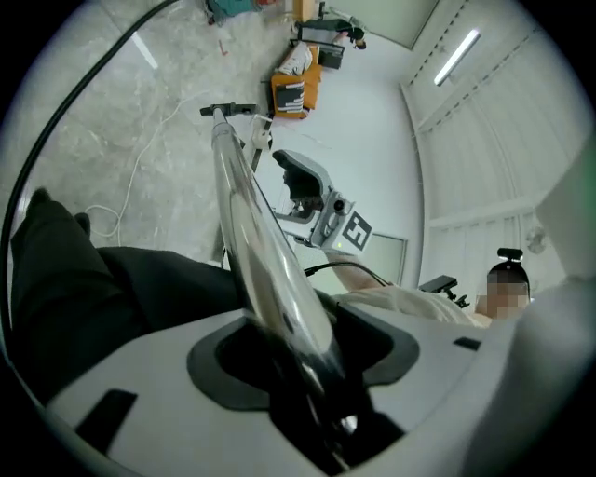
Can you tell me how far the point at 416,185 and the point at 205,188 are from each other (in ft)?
9.88

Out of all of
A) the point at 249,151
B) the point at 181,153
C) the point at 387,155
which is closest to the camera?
the point at 181,153

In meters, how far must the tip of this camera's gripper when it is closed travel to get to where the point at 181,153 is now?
1.11

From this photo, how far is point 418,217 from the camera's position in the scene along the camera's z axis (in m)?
1.92

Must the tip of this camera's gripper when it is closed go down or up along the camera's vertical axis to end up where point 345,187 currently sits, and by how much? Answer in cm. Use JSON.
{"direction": "up", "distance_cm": 75.6}

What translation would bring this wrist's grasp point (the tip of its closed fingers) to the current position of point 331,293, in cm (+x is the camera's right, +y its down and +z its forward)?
(42.3, 71.9, 176.5)

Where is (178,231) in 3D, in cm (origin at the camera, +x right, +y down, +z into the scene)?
(-88.2, -4.7, 82.1)

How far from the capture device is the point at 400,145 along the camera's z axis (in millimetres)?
1982

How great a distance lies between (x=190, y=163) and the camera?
763 millimetres

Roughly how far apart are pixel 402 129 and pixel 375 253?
2.58 meters

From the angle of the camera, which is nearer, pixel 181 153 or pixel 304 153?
pixel 181 153

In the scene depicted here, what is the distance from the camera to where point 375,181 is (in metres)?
1.89

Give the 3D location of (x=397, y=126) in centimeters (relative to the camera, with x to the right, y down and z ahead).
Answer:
(188.6, -220.6, 200.3)

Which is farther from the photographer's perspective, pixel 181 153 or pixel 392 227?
pixel 392 227

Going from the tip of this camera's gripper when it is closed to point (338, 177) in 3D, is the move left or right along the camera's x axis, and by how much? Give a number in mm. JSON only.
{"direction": "right", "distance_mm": 515}

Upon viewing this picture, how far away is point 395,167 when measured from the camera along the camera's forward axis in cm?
194.2

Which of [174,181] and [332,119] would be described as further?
[332,119]

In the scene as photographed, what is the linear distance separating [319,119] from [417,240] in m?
2.53

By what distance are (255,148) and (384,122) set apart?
2.41 m

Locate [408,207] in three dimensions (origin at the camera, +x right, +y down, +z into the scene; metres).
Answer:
(1.718, -0.496, 1.915)

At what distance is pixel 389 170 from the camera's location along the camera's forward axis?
6.324 feet

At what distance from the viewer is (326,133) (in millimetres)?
1878

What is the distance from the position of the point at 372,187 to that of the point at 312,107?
5.082ft

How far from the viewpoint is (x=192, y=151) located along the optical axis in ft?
2.42

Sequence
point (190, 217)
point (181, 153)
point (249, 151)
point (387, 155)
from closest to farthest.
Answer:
1. point (181, 153)
2. point (190, 217)
3. point (249, 151)
4. point (387, 155)

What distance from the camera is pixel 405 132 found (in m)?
2.01

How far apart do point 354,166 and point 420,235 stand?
1551 millimetres
